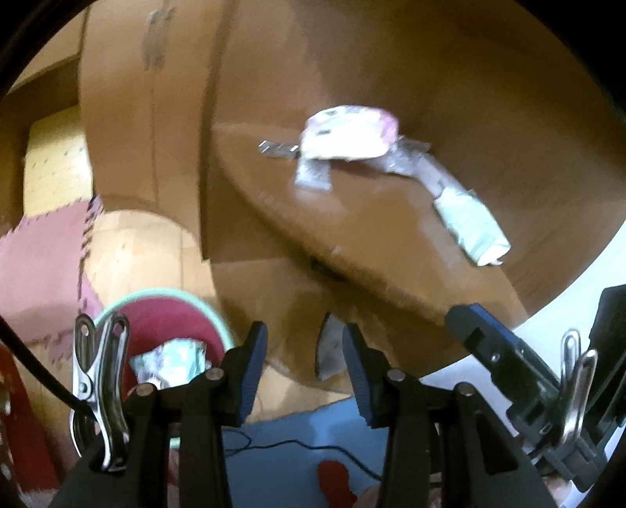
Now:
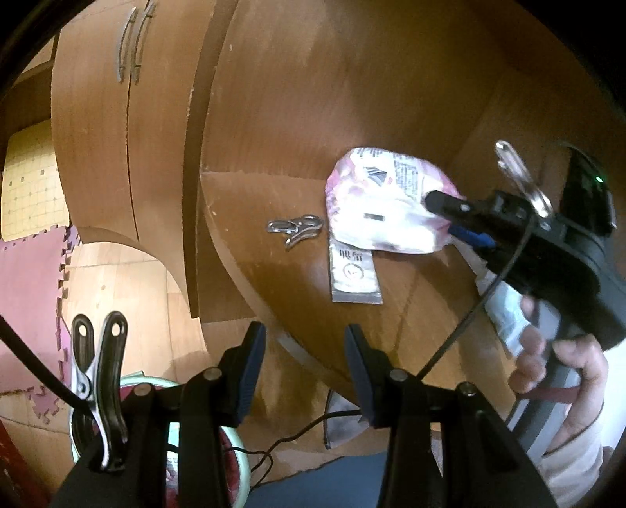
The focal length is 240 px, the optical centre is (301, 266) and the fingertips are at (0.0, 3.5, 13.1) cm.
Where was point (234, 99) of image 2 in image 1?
[236, 76]
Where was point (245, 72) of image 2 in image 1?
[243, 59]
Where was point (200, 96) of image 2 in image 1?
[213, 75]
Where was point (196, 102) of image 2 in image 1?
[210, 80]
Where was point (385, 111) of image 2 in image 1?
[349, 80]
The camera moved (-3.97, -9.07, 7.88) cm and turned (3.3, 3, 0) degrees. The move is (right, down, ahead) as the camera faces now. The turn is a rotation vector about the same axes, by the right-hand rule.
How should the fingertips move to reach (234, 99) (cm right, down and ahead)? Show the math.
In image 1: (236, 76)
Lens distortion: too large to triangulate
Estimated depth ≈ 16.9 cm
Right of the camera ≈ -5.9 cm
Down from the camera ≈ -14.8 cm
From the fingertips = (right, down, depth) − fingertips = (-5.9, -14.8, 16.9) − (0.0, 3.5, 13.1) = (-5.9, -18.3, 3.8) cm
If I closed now, would that point be between the fingertips? no
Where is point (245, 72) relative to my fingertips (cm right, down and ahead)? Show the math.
In image 1: (243, 59)
Lens distortion: too large to triangulate
Estimated depth ≈ 15.0 cm
Right of the camera ≈ -4.8 cm
Down from the camera ≈ -16.5 cm
From the fingertips = (right, down, depth) − fingertips = (-4.8, -16.5, 15.0) − (0.0, 3.5, 13.1) = (-4.8, -20.0, 1.9) cm
If I closed now, would that point be between the fingertips? no
